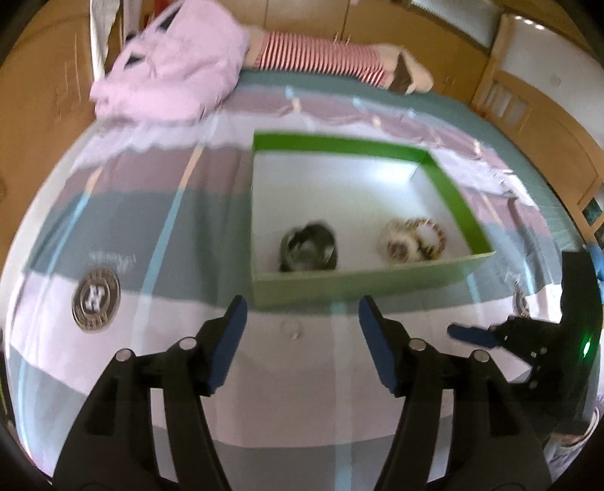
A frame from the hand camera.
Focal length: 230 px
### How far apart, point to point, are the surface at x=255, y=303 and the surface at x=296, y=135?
Roughly 21.4 cm

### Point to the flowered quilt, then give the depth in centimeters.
No flowered quilt in this image

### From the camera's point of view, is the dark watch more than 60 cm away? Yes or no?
No

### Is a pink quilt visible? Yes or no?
Yes

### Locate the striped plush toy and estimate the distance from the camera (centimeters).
x=324, y=60, 72.8 cm

